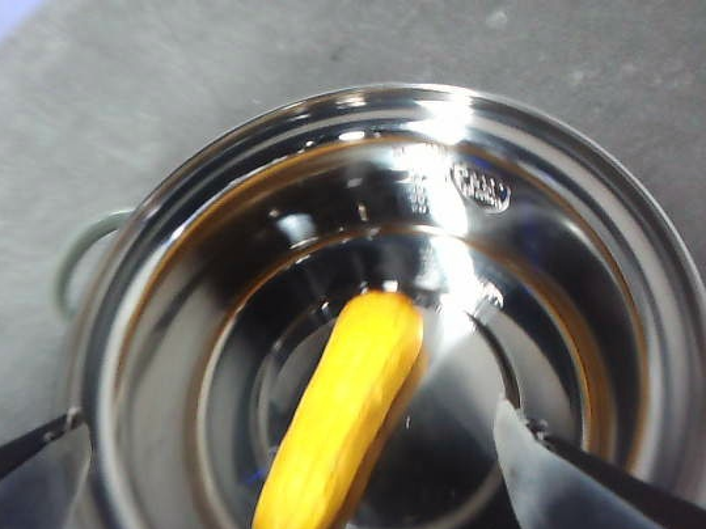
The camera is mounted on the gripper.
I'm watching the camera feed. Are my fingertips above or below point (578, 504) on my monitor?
above
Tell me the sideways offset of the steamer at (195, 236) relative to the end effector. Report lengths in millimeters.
46 to the left
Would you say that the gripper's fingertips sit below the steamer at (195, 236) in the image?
yes
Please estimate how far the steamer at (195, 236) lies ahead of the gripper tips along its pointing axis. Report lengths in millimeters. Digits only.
149
